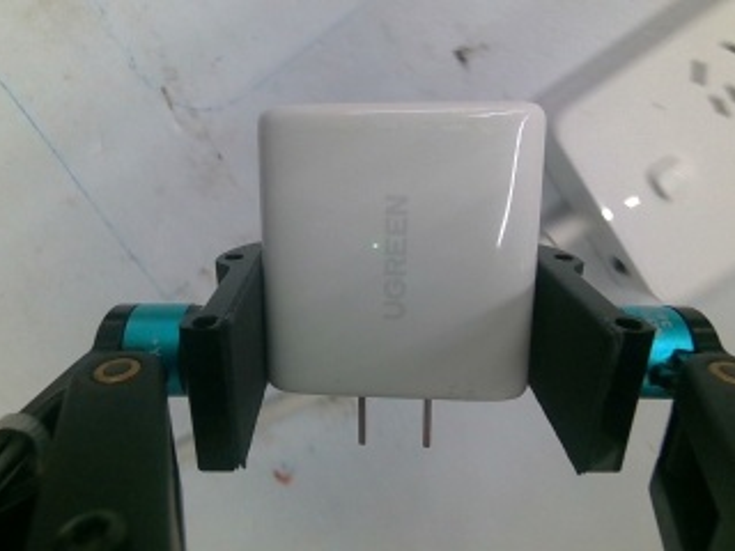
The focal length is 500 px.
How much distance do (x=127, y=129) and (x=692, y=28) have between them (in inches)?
8.81

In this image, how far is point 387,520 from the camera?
0.242 m

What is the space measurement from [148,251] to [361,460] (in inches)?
5.48

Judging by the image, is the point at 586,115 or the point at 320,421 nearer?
the point at 586,115

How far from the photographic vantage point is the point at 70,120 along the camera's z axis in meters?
0.213

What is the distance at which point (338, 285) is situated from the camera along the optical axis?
9.0 cm

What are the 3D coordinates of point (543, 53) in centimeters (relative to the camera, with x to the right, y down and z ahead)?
(7.2, -9.1, 20.7)

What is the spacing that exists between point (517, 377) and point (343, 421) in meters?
0.153

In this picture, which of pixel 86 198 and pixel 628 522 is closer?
pixel 86 198

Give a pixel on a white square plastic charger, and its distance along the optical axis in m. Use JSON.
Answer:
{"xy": [396, 255], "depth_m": 0.089}

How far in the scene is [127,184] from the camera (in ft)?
0.713

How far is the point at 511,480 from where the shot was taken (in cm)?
23.8

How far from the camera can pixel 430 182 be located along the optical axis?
86 millimetres

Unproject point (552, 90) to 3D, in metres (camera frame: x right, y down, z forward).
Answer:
(0.076, -0.077, 0.209)

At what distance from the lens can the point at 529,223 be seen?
90 mm

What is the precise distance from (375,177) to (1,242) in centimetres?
21.8

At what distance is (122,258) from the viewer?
0.223 meters

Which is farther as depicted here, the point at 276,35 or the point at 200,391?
the point at 276,35
